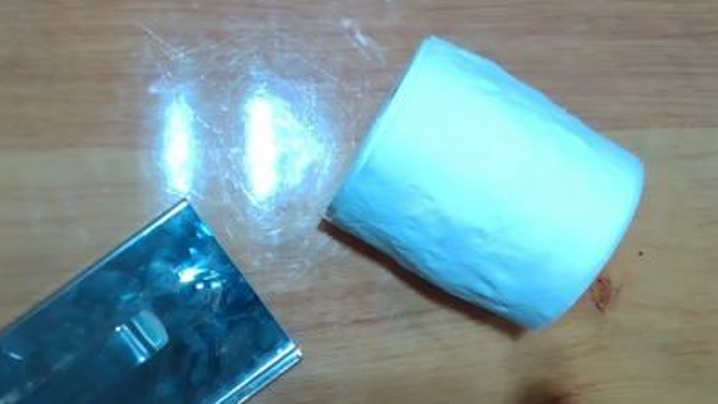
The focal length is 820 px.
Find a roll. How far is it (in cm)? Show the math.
Location: (488, 185)
Endpoints: (376, 121), (608, 261)
Size in the image = sqrt((608 - 376)**2 + (261 - 121)**2) = 271 px
True size ~ 11.1 cm
Distance from the camera = focal length * true size / size in the image = 820 * 11.1 / 271 = 33.6 cm
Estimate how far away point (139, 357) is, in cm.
42.3
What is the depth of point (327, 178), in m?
0.425
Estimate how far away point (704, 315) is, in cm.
42.6
